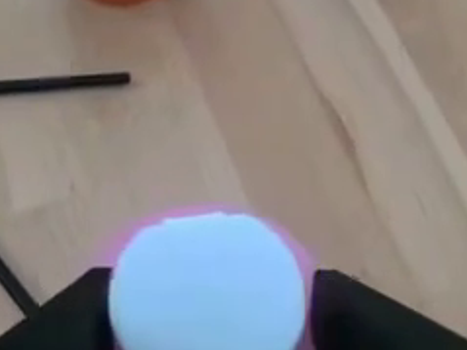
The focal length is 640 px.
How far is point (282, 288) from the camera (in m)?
0.093
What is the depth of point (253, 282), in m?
0.093
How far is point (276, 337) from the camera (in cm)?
9.0
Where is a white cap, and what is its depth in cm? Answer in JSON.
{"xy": [206, 294], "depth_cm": 9.2}
